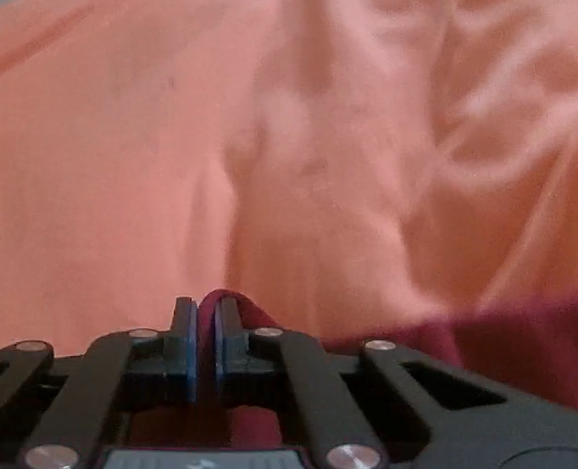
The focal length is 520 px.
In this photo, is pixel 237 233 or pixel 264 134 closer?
pixel 237 233

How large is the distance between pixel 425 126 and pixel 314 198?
6.5 cm

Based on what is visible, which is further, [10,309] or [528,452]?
[10,309]

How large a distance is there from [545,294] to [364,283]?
0.224ft

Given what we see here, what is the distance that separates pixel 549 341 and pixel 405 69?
17.9 cm

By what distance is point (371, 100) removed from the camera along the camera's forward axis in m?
0.254

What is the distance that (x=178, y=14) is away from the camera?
419 millimetres

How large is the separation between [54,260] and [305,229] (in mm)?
114

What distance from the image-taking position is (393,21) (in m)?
0.294

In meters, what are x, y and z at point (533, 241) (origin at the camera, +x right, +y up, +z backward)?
(0.080, -0.004, -0.154)

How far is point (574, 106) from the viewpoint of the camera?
175 mm

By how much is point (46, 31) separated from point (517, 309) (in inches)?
18.77

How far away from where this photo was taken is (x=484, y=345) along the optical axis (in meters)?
0.145

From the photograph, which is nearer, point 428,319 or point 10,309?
point 428,319

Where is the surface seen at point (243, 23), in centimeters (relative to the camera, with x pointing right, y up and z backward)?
(-3.4, 17.2, -39.5)

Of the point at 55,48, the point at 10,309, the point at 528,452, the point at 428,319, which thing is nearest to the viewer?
the point at 528,452

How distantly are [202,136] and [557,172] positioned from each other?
20.4 centimetres

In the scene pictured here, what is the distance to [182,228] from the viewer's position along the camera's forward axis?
0.244 metres

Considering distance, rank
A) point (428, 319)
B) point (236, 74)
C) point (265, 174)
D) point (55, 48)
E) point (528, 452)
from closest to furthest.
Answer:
1. point (528, 452)
2. point (428, 319)
3. point (265, 174)
4. point (236, 74)
5. point (55, 48)

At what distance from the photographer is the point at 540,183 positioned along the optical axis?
0.543 feet

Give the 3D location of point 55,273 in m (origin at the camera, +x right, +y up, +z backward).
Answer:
(-0.102, -0.019, -0.210)

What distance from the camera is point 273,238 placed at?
0.710 feet

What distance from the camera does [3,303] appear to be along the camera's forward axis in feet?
0.659
